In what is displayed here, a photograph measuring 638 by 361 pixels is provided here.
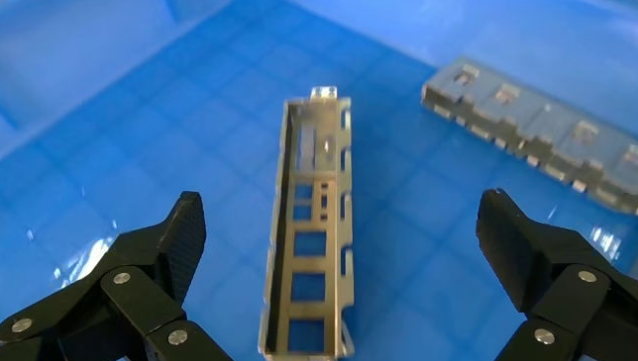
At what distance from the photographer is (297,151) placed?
224 mm

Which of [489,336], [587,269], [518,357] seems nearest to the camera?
[518,357]

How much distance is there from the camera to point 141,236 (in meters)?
0.13

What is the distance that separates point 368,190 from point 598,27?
0.13 meters

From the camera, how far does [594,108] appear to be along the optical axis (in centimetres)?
21.4

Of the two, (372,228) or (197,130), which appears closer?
(372,228)

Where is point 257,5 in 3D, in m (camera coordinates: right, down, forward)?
(-0.046, -0.130, 0.318)

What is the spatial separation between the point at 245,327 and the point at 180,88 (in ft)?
0.54

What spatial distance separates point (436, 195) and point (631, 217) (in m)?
0.09

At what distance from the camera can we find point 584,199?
7.95 inches

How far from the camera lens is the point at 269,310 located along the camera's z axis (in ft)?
0.56

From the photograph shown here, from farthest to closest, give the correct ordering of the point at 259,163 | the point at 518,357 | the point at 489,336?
the point at 259,163 > the point at 489,336 > the point at 518,357

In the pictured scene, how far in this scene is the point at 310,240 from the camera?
20.3cm

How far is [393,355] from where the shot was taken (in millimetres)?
173

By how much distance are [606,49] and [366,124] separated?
0.12 m

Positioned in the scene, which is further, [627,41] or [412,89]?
[412,89]

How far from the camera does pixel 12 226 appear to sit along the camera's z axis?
0.763 feet

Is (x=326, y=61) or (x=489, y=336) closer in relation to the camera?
(x=489, y=336)

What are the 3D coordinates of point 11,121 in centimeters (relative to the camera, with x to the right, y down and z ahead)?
(-18.9, -3.7, 26.1)

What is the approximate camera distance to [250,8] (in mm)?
317

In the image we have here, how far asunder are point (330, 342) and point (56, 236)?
6.19 inches

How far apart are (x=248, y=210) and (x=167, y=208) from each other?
44mm

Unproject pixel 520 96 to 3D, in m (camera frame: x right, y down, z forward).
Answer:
(0.104, -0.043, 0.223)
